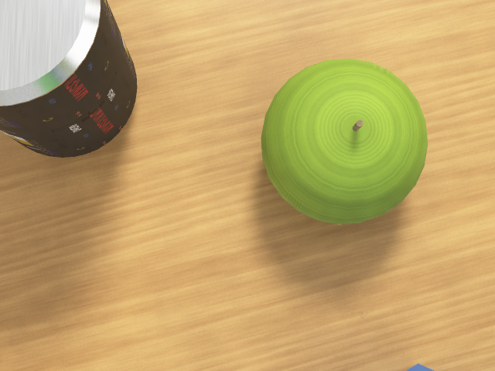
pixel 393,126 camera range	321 millimeters
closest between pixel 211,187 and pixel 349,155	Pixel 349,155
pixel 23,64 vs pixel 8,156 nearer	Pixel 23,64
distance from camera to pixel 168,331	371 millimeters
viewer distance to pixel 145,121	381 millimeters
